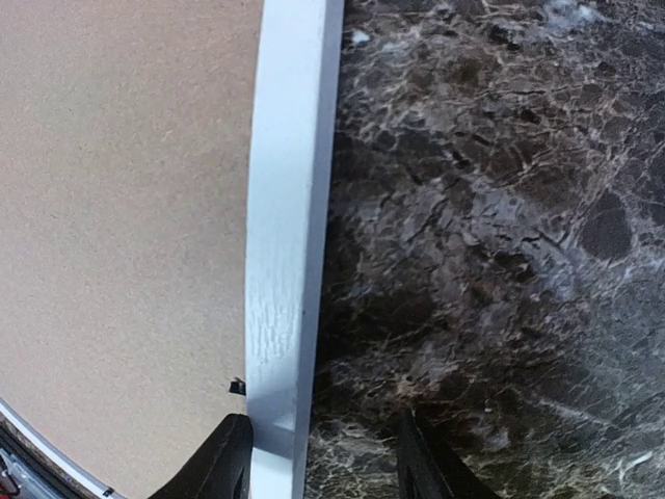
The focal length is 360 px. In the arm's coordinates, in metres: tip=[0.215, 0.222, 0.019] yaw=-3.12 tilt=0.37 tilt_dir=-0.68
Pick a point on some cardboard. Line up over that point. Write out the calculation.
Cardboard: at (126, 96)
Spot straight below the gripper: (333, 411)
Offset right in the image ≈ -0.072 m
Offset up in the image ≈ 0.101 m
Image right, in the arm's axes = (cos(yaw), sin(yaw)) = (cos(-3.12), sin(-3.12)) = (-1.000, -0.022)
Image up, in the arm's axes = (-sin(yaw), cos(yaw)) = (0.022, -1.000)
Move = offset right * image right + offset up * image up = -0.072 * (-1.000, -0.022) + 0.101 * (0.022, -1.000) = (0.074, -0.099) m
Target = tip + move = (0.215, 0.222) + (0.074, -0.099) = (0.289, 0.123) m
Distance to move = sqrt(0.074^2 + (-0.099)^2) = 0.124 m
Lined up before the move (within 0.02 m)? 0.124 >= 0.02, so no
